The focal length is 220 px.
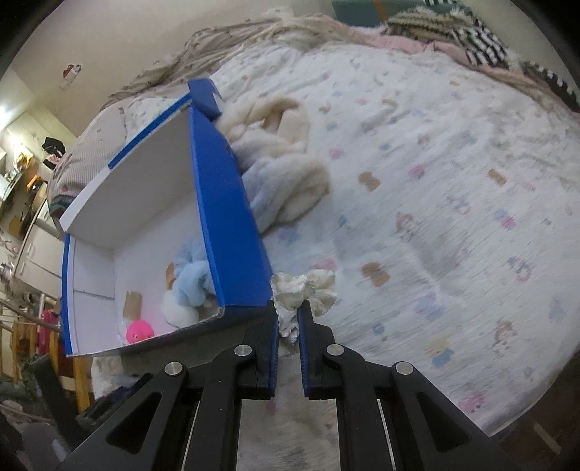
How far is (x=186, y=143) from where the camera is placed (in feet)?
0.781

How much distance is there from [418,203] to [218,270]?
0.685 ft

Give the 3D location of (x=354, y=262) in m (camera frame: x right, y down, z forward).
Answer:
(0.066, 0.011, 0.216)

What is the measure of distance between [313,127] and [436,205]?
23.0cm

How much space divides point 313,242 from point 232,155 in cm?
15.6

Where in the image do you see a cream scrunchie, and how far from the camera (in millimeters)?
(308,286), 132 millimeters

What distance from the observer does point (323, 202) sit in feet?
0.847

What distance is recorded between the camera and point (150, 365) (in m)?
0.251

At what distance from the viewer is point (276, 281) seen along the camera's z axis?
12.6 centimetres

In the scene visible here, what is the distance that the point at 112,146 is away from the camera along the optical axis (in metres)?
0.583

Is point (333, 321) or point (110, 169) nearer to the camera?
point (333, 321)

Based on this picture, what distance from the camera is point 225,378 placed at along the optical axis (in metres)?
0.062

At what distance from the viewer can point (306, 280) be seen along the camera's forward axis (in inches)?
5.12

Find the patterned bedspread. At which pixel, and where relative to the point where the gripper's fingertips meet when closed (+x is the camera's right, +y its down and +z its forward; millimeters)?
(435, 188), offset (165, -107, 76)

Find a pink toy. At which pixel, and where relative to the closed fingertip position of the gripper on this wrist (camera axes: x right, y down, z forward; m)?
(140, 332), offset (-0.211, 0.077, 0.121)

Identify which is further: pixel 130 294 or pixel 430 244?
pixel 130 294

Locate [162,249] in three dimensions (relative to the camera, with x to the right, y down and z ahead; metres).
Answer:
(-0.192, -0.003, 0.303)

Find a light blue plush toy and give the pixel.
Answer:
(192,279)

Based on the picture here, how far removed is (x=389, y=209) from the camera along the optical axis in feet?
0.720

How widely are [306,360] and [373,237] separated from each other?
0.172 meters

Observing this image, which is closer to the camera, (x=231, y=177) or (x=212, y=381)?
(x=212, y=381)
